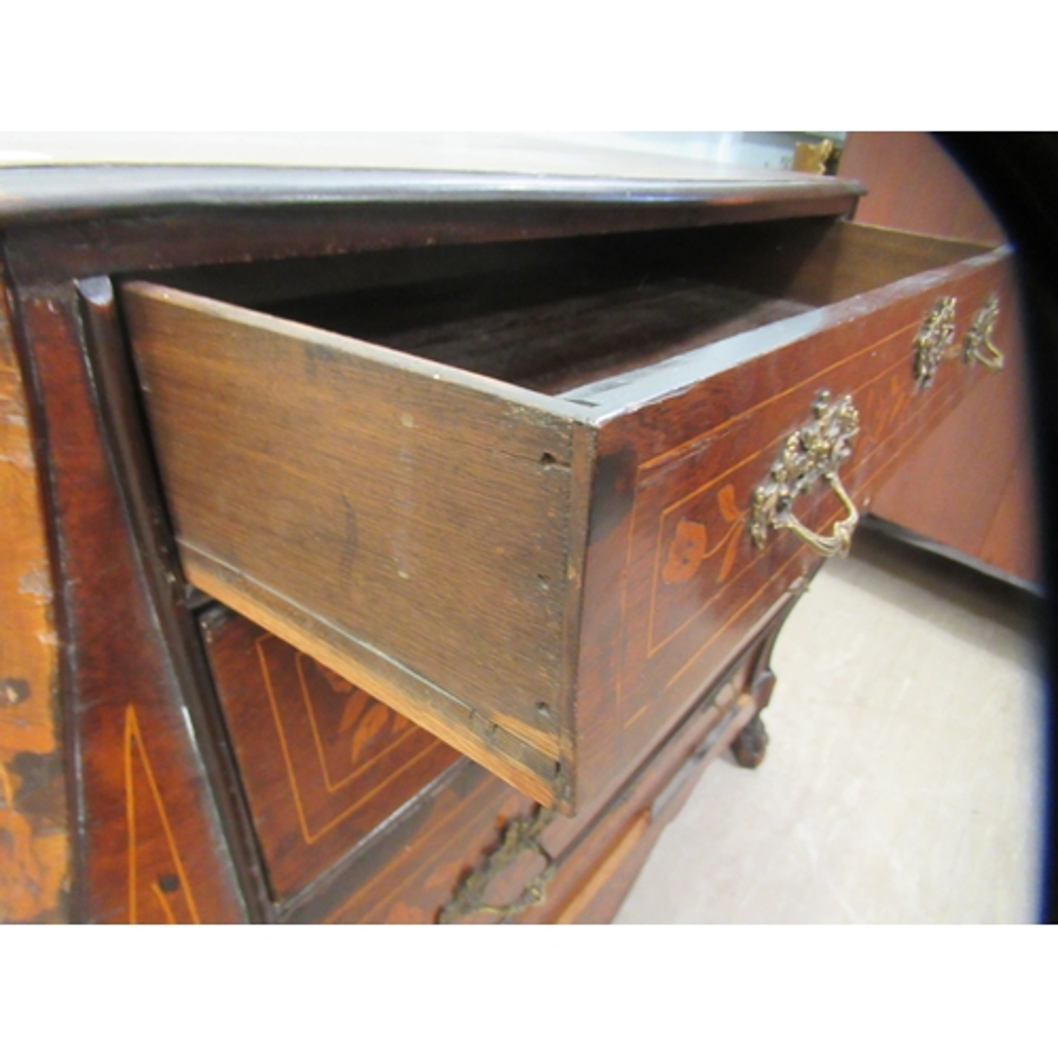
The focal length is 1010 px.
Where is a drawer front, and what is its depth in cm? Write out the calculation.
Location: (714, 485)
Opposite edges: (578, 756), (993, 257)
Size in pixels = sqrt((993 - 578)**2 + (756 - 257)**2) = 649 px
Real size ~ 43.7 cm
Depth = focal length * real size / size in pixels = 1010 * 43.7 / 649 = 68.0 cm
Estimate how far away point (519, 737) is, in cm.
63.7
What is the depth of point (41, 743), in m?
0.770
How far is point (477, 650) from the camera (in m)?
0.634
